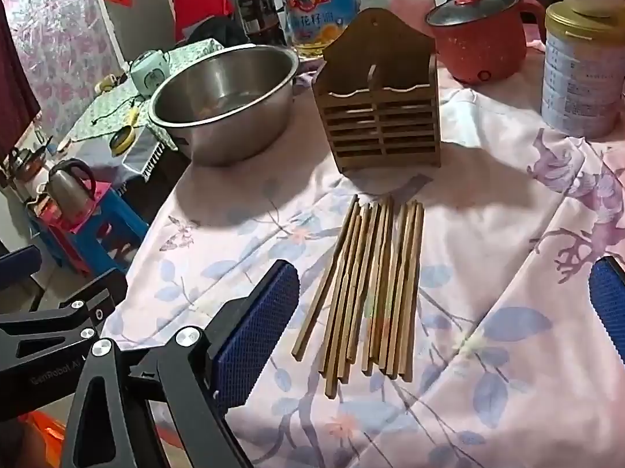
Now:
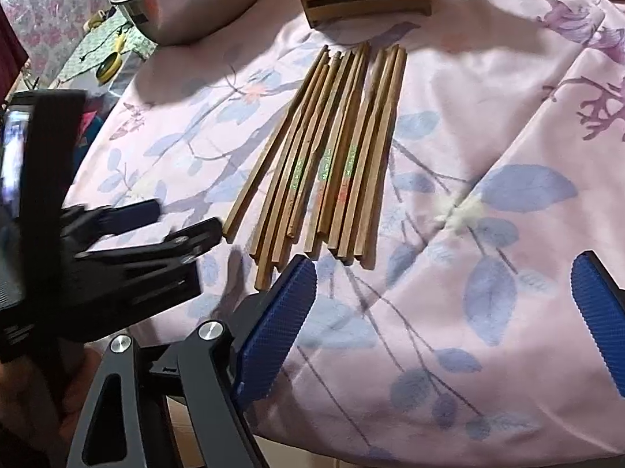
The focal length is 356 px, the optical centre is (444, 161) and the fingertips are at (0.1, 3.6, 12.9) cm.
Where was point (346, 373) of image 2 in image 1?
[399, 448]
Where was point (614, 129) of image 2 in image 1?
[582, 272]
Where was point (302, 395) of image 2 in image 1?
[367, 462]
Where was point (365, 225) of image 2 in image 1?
[404, 352]
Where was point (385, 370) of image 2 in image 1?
[424, 445]
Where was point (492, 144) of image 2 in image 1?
[491, 292]
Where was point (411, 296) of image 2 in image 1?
[438, 399]
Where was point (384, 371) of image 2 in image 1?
[424, 446]
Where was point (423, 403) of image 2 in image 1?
[449, 464]
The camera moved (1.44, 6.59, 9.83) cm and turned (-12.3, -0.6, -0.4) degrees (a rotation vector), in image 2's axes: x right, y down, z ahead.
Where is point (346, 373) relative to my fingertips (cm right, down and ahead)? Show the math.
In image 1: (399, 448)
Lens distortion: large, but it mostly cancels out here
Without the rotation = (399, 448) rotated by (12.3, 0.6, 0.4) degrees = (407, 339)
Disparity in x = 407 - 346 = 61 px
Pixels from centre = 407 - 444 = -37 px
Depth = (focal length × move right - pixels from centre × move ahead) / disparity = (356 × 1.44 - (-37) × 9.83) / 61 = (512.64 - (-363.71)) / 61 = 876.35 / 61 = 14.4 cm
Right of the camera ≈ -4.7 cm
Down from the camera ≈ 10.2 cm
From the fingertips = (right, down, depth) - fingertips = (-4.7, 10.2, 14.4) - (0.1, 3.6, 12.9) = (-4.8, 6.6, 1.5) cm
Between the fingers? no
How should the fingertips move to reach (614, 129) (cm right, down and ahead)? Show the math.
In image 1: (582, 272)
Lens distortion: too large to triangulate
Estimated depth ≈ 24.9 cm
Right of the camera ≈ 12.9 cm
Down from the camera ≈ -2.5 cm
From the fingertips = (right, down, depth) - fingertips = (12.9, -2.5, 24.9) - (0.1, 3.6, 12.9) = (12.8, -6.1, 12.0) cm
Between the fingers? no
